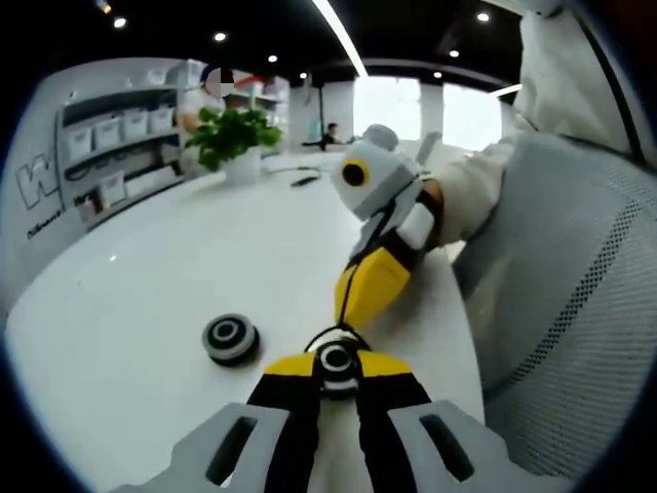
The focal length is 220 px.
The camera sees the potted plant at pixel (234, 139) at a depth of sixty centimetres.
The actual distance between the spot at pixel (388, 297) and the spot at pixel (358, 122) is close to five hundred forty-seven centimetres.
The spot at pixel (356, 194) lies at roughly twenty centimetres from the camera.
The spot at pixel (394, 87) appears at a camera distance of three hundred ninety-six centimetres.
The spot at pixel (358, 122) has a depth from the camera of four hundred fifty-eight centimetres.
